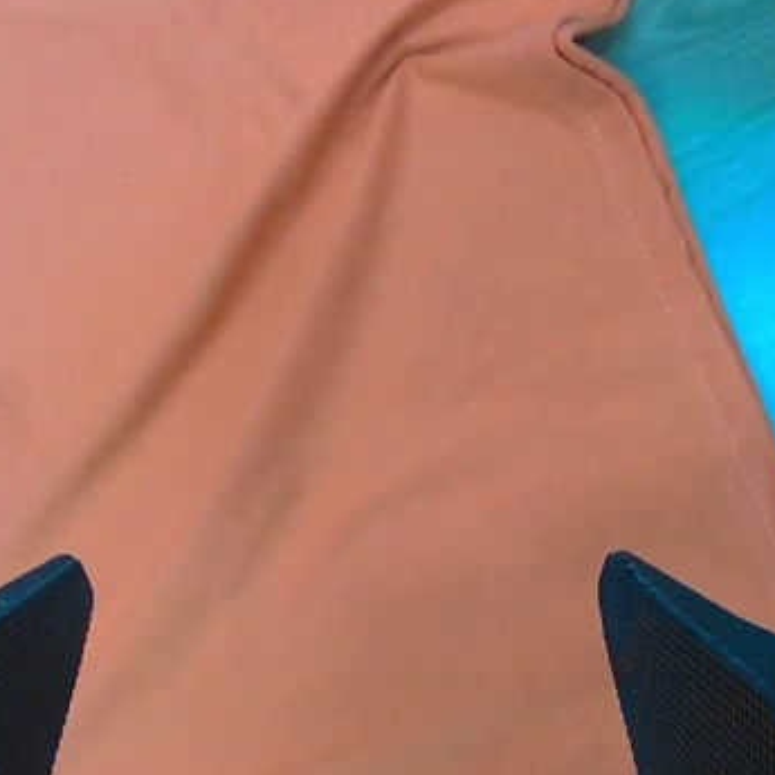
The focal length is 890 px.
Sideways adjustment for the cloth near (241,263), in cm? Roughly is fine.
Left by 4 centimetres.
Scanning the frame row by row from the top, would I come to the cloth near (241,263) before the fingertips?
Yes.
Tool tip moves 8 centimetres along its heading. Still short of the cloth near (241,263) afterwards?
Yes.
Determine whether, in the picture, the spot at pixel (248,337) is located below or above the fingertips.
Above.
